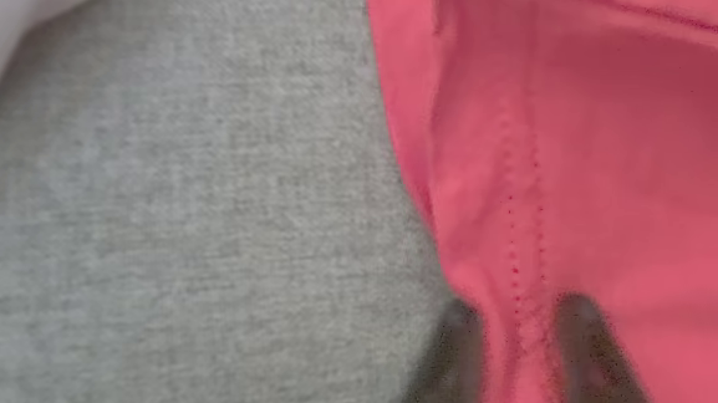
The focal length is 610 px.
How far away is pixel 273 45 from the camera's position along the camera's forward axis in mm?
114

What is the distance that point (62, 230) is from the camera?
10.5 centimetres

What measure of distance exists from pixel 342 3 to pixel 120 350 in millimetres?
69

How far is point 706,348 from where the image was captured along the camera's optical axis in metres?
0.09

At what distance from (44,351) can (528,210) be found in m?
0.07

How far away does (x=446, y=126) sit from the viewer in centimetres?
9.9

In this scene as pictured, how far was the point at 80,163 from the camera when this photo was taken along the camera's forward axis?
0.355 feet

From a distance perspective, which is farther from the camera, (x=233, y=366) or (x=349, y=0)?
(x=349, y=0)

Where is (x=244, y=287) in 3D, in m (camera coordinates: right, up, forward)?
(-0.017, -0.014, 0.100)

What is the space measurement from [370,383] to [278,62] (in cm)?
5.7

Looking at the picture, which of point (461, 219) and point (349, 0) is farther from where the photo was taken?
point (349, 0)

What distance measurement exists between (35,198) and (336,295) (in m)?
0.05

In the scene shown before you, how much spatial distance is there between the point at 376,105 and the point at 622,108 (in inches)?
1.66

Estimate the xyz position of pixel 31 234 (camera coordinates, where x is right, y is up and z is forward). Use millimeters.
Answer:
(-48, -5, 105)

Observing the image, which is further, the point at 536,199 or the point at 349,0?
the point at 349,0

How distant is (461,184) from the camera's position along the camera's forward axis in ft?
0.32

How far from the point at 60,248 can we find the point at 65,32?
0.121 ft

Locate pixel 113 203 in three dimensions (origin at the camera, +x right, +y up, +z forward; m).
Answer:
(-0.037, -0.001, 0.106)

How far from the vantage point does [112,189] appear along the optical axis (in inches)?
4.19

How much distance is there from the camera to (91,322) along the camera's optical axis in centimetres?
10.0

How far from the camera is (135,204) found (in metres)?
0.11
